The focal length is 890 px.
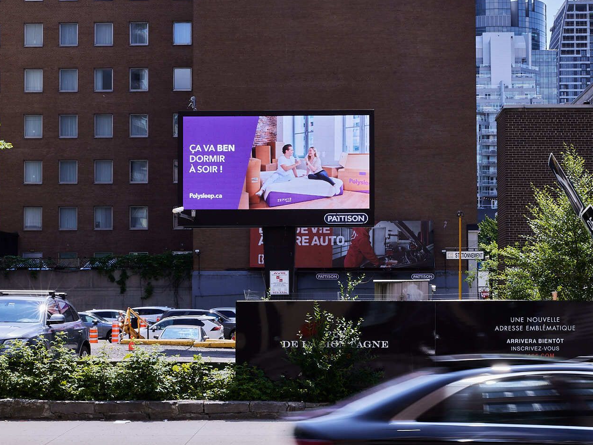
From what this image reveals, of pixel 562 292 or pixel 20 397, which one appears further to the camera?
pixel 562 292

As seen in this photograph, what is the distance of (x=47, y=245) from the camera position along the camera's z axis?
60926mm

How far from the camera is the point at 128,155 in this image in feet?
200

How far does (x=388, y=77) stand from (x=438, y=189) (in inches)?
291

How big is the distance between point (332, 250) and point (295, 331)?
38.4m

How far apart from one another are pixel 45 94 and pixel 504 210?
32.6m

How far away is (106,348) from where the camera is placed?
79.5 feet

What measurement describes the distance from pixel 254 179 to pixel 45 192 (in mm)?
43675

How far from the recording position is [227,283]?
5363 cm

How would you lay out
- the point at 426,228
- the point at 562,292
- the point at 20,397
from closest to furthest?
the point at 20,397
the point at 562,292
the point at 426,228

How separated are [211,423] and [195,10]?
44.7 meters

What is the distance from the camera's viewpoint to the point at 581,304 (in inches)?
578

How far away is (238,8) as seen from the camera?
5449 centimetres

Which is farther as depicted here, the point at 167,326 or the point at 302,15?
the point at 302,15

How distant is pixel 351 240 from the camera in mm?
52719

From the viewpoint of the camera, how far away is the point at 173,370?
14.3m

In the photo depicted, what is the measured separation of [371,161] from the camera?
69.1 feet

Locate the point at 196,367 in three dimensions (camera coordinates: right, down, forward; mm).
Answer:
(-1611, 2353, 14358)

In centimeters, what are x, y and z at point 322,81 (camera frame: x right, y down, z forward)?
(158, -852, 5399)

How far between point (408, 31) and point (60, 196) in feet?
84.8

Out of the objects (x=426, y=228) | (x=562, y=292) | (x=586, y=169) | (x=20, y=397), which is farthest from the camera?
(x=426, y=228)

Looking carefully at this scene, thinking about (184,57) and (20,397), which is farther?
(184,57)

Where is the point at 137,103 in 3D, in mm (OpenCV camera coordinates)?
(-10780, -8055, 60825)
